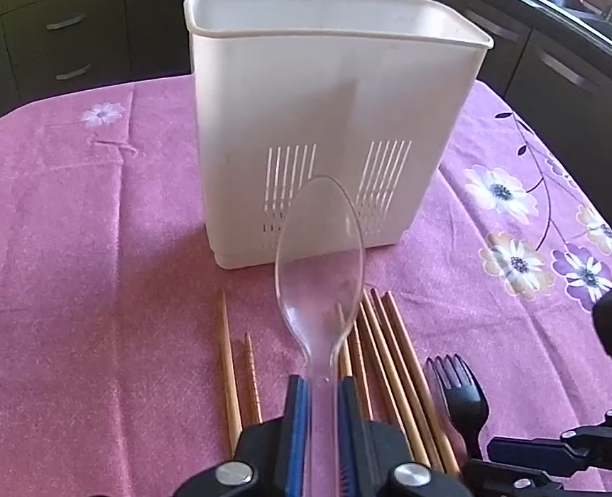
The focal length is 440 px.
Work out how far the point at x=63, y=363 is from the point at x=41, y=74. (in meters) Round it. Approx. 1.61 meters
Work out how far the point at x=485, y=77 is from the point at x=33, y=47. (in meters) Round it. Approx. 1.48 meters
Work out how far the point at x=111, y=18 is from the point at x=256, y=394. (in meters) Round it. Approx. 1.65 meters
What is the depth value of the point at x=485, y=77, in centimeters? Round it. Approx. 79 centimeters
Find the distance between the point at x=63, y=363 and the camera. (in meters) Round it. Approx. 0.22 meters
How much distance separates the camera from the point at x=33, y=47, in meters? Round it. Approx. 1.25 meters
